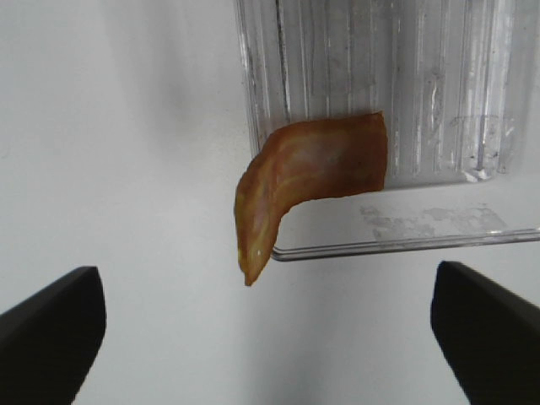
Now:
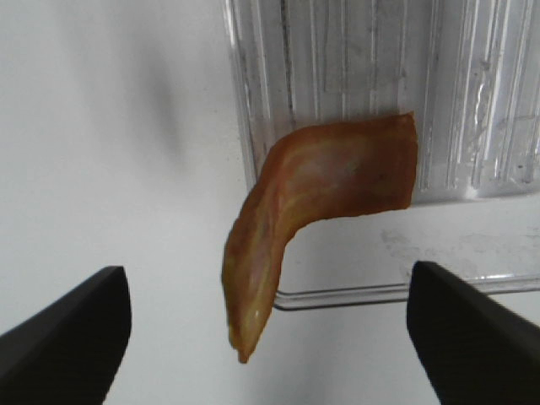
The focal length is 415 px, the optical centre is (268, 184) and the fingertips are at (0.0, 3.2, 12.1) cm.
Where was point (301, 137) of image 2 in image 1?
[294, 129]
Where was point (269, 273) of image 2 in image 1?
[268, 227]
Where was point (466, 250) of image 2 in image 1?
[427, 218]
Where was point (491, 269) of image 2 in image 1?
[445, 231]
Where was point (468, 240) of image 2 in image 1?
[429, 212]
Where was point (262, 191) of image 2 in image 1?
[264, 159]
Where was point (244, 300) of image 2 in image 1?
[250, 234]
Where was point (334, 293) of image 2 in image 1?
[321, 248]
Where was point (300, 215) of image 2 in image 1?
[294, 194]
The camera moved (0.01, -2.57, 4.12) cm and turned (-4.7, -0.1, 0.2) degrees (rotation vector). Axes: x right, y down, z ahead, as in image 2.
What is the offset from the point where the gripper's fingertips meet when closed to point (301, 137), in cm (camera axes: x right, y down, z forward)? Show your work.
In image 1: (294, 129)
Lens distortion: small
Without the rotation = (294, 129) rotated by (4.7, 0.1, -0.2) degrees = (295, 94)
Disparity in y = 94 - 137 = -43 px
Pixels from centre = 94 - 184 = -90 px
Depth = (focal length * move down - pixels from centre * move ahead) / disparity = (415 * (-2.57) - (-90) * 4.12) / (-43) = (-1066.55 - (-370.8)) / (-43) = -695.75 / (-43) = 16.2 cm
Right of the camera = (x - centre x) * depth / focal length = (301 - 268) * 16.2 / 415 = 1.3 cm
Down from the camera = (y - centre y) * depth / focal length = (137 - 184) * 16.2 / 415 = -1.8 cm
From the fingertips = (right, down, depth) - fingertips = (1.3, -1.8, 16.2) - (0.0, 3.2, 12.1) = (1.3, -5.0, 4.1) cm
Between the fingers? no
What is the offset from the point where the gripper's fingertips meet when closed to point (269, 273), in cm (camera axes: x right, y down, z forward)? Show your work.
In image 1: (268, 227)
Lens distortion: small
Without the rotation = (268, 227) rotated by (4.7, 0.1, -0.2) degrees = (269, 193)
Disparity in y = 193 - 273 = -80 px
Pixels from centre = 193 - 184 = 9 px
Depth = (focal length * move down - pixels from centre * move ahead) / disparity = (415 * (-2.57) - 9 * 4.12) / (-80) = (-1066.55 - 37.08) / (-80) = -1103.63 / (-80) = 13.8 cm
Right of the camera = (x - centre x) * depth / focal length = (269 - 268) * 13.8 / 415 = 0.0 cm
Down from the camera = (y - centre y) * depth / focal length = (273 - 184) * 13.8 / 415 = 3.0 cm
From the fingertips = (right, down, depth) - fingertips = (0.0, 3.0, 13.8) - (0.0, 3.2, 12.1) = (0.0, -0.2, 1.7) cm
Between the fingers? no
